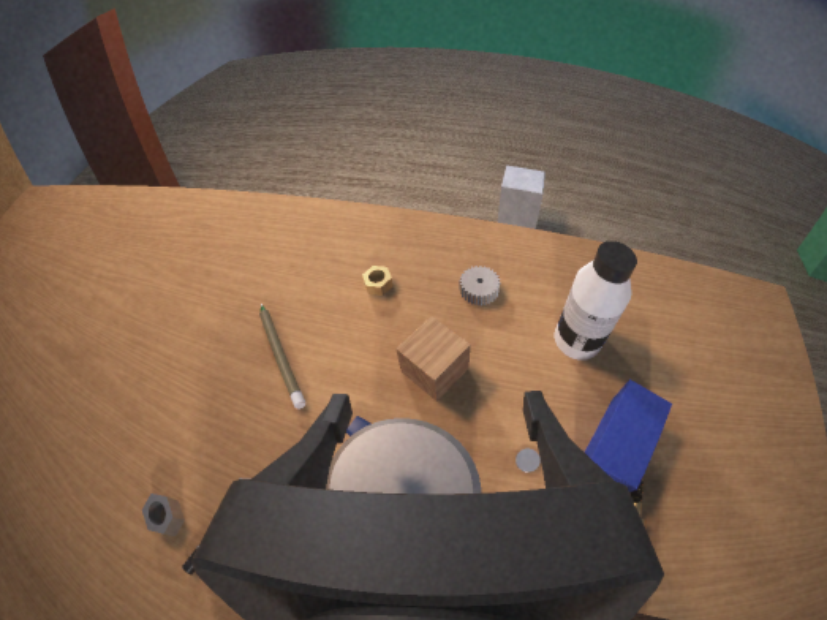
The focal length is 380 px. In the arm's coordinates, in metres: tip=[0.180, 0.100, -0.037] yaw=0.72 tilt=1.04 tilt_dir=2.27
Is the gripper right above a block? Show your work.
Block: pixel (628, 434)
Spot straight below the gripper: (439, 434)
Offset right in the picture: about 0.130 m
Offset up in the picture: about 0.011 m
Picture right, in the arm's axes = (cos(yaw), sin(yaw)) = (cos(0.72), sin(0.72)) = (0.752, 0.659)
Picture up, in the arm's axes = (-sin(yaw), cos(yaw)) = (-0.659, 0.752)
Move = offset right * picture right + offset up * picture up = 0.130 * (0.752, 0.659) + 0.011 * (-0.659, 0.752) = (0.091, 0.094) m
New position = tip + move = (0.180, 0.100) + (0.091, 0.094) = (0.271, 0.194) m
Length of the move = sqrt(0.091^2 + 0.094^2) = 0.131 m
Lined up (within 0.02 m)? 0.131 >= 0.02, so no
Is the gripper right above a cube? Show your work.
Cube: pixel (434, 358)
Spot straight below the gripper: (439, 434)
Offset right in the picture: about -0.006 m
Offset up in the picture: about 0.080 m
Picture right, in the arm's axes = (cos(yaw), sin(yaw)) = (cos(0.72), sin(0.72)) = (0.752, 0.659)
Picture up, in the arm's axes = (-sin(yaw), cos(yaw)) = (-0.659, 0.752)
Move = offset right * picture right + offset up * picture up = -0.006 * (0.752, 0.659) + 0.080 * (-0.659, 0.752) = (-0.057, 0.056) m
New position = tip + move = (0.180, 0.100) + (-0.057, 0.056) = (0.123, 0.156) m
Length of the move = sqrt((-0.057)^2 + 0.056^2) = 0.080 m
Lined up (within 0.02 m)? 0.080 >= 0.02, so no
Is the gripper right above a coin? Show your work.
Coin: pixel (527, 461)
Spot straight below the gripper: (439, 434)
Offset right in the picture: about 0.062 m
Offset up in the picture: about 0.009 m (measured parallel to the ground, though from here the point appears below the landing spot)
Picture right, in the arm's axes = (cos(yaw), sin(yaw)) = (cos(0.72), sin(0.72)) = (0.752, 0.659)
Picture up, in the arm's axes = (-sin(yaw), cos(yaw)) = (-0.659, 0.752)
Move = offset right * picture right + offset up * picture up = 0.062 * (0.752, 0.659) + 0.009 * (-0.659, 0.752) = (0.041, 0.048) m
New position = tip + move = (0.180, 0.100) + (0.041, 0.048) = (0.221, 0.148) m
Length of the move = sqrt(0.041^2 + 0.048^2) = 0.063 m
Lined up (within 0.02 m)? 0.063 >= 0.02, so no
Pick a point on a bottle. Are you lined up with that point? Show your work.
Bottle: pixel (596, 301)
Spot straight below the gripper: (439, 434)
Offset right in the picture: about 0.112 m
Offset up in the picture: about 0.101 m
Picture right, in the arm's axes = (cos(yaw), sin(yaw)) = (cos(0.72), sin(0.72)) = (0.752, 0.659)
Picture up, in the arm's axes = (-sin(yaw), cos(yaw)) = (-0.659, 0.752)
Move = offset right * picture right + offset up * picture up = 0.112 * (0.752, 0.659) + 0.101 * (-0.659, 0.752) = (0.018, 0.150) m
New position = tip + move = (0.180, 0.100) + (0.018, 0.150) = (0.198, 0.250) m
Length of the move = sqrt(0.018^2 + 0.150^2) = 0.151 m
Lined up (within 0.02 m)? 0.151 >= 0.02, so no
